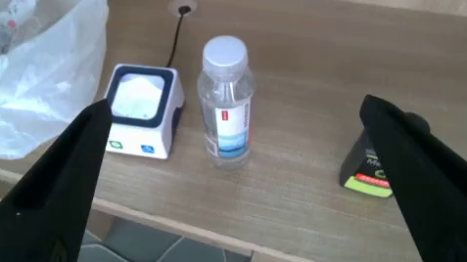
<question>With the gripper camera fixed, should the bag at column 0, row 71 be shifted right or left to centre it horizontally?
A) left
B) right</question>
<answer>B</answer>
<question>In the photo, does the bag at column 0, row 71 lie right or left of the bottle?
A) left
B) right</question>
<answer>A</answer>
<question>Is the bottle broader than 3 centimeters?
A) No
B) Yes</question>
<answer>B</answer>
